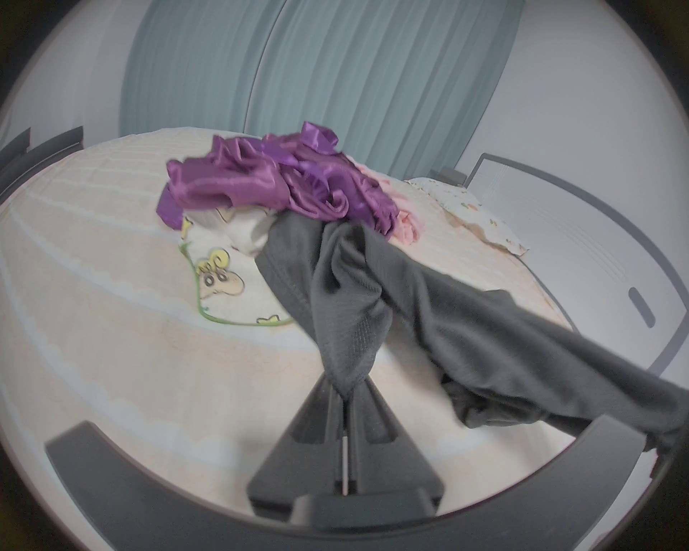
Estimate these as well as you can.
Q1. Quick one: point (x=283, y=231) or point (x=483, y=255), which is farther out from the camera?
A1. Point (x=483, y=255)

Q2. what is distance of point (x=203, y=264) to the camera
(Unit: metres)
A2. 0.120 m

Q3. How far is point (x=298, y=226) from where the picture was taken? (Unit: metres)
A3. 0.148 m

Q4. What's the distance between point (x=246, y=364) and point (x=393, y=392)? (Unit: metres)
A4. 0.100 m

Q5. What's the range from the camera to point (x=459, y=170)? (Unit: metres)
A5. 1.227 m

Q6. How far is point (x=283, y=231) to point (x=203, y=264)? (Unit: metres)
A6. 0.068 m

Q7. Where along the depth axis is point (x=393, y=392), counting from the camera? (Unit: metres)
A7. 0.115 m

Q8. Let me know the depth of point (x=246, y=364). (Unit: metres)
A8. 0.099 m

